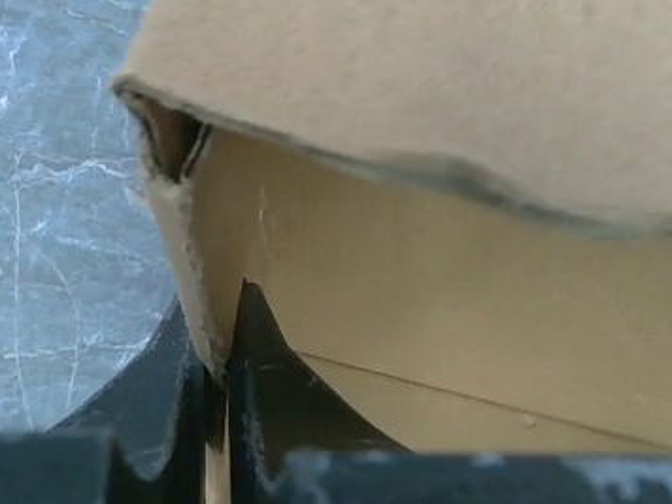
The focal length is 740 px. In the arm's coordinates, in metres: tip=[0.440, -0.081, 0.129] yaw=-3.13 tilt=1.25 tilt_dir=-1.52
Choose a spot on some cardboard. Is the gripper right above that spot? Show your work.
Cardboard: at (472, 87)
Going straight down, the gripper lands at: (218, 308)
Gap right in the picture ≈ 0.037 m
Gap up in the picture ≈ 0.005 m
Picture right, in the arm's axes = (cos(yaw), sin(yaw)) = (cos(-3.13), sin(-3.13)) = (-1.000, -0.012)
Picture up, in the arm's axes = (-sin(yaw), cos(yaw)) = (0.012, -1.000)
Move = gap right × picture right + gap up × picture up = 0.037 × (-1.000, -0.012) + 0.005 × (0.012, -1.000) = (-0.037, -0.005) m
Goal = tip + move = (0.440, -0.081) + (-0.037, -0.005) = (0.403, -0.086) m
Distance to move = √((-0.037)² + (-0.005)²) = 0.037 m
Lined up (within 0.02 m)? 0.037 ≥ 0.02, so no
